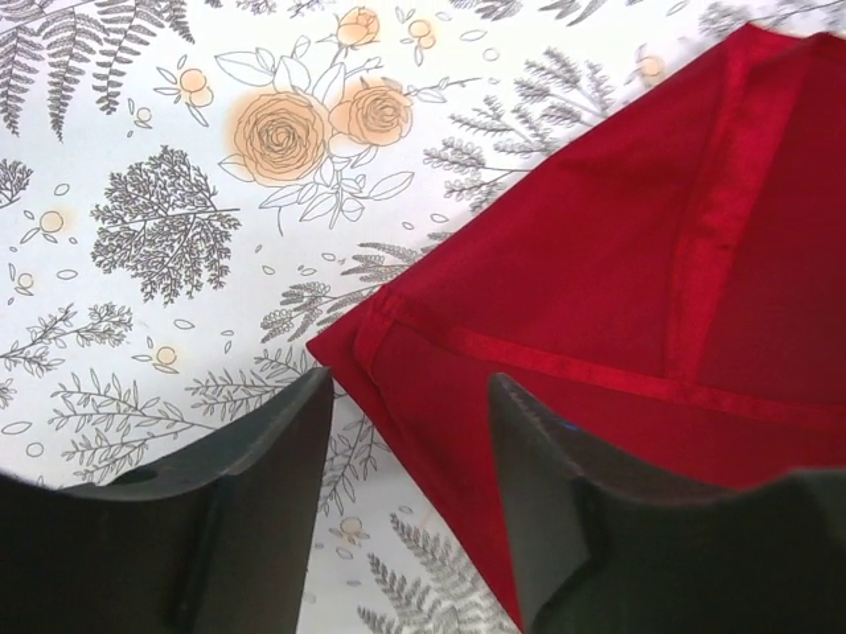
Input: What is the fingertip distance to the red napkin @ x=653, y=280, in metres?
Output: 0.121 metres
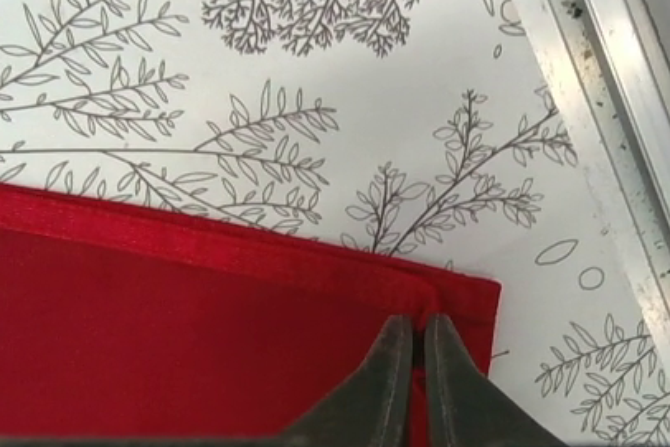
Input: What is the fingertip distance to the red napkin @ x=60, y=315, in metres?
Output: 0.082 metres
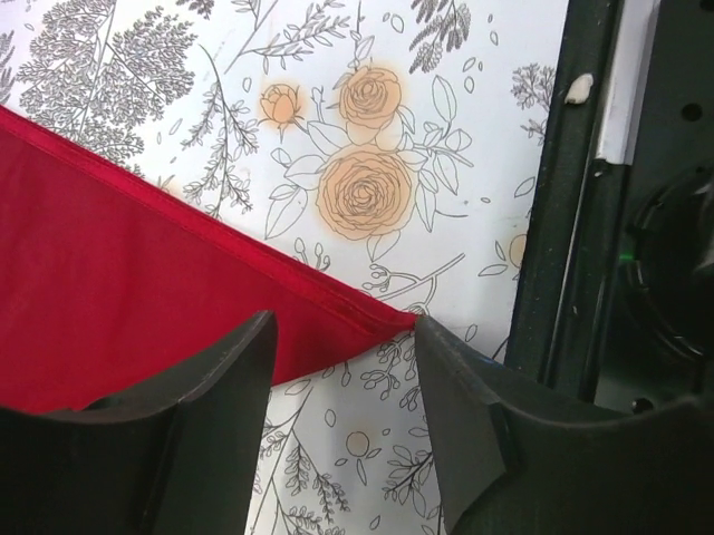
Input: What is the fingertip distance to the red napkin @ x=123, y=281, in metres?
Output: 0.111 metres
